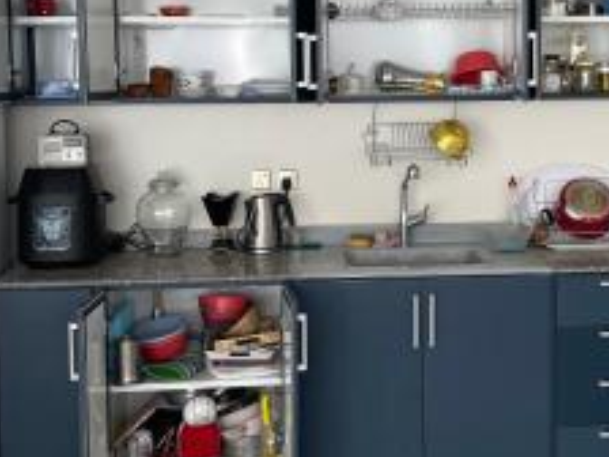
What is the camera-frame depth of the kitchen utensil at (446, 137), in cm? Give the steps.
Opposite edges: (428, 139), (470, 139)
Physical span across the view ≈ 16.9 cm
Span in the image = 470 − 428 = 42 px
Focal length ≈ 1080 px
Depth = focal length × physical span ÷ span in the image = 1080 × 16.9 ÷ 42 = 434.6 cm
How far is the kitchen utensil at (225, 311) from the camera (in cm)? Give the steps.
Opposite edges: (198, 305), (251, 305)
Physical span across the view ≈ 20.3 cm
Span in the image = 251 − 198 = 53 px
Depth = focal length × physical span ÷ span in the image = 1080 × 20.3 ÷ 53 = 413.7 cm
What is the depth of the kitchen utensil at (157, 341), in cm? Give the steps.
Opposite edges: (133, 337), (189, 337)
Physical span across the view ≈ 20.8 cm
Span in the image = 189 − 133 = 56 px
Depth = focal length × physical span ÷ span in the image = 1080 × 20.8 ÷ 56 = 401.1 cm
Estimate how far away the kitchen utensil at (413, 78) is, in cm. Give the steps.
Opposite edges: (373, 75), (446, 81)
Physical span across the view ≈ 28.4 cm
Span in the image = √((446 − 373)² + (81 − 75)²) = 73 px
Depth = focal length × physical span ÷ span in the image = 1080 × 28.4 ÷ 73 = 420.2 cm
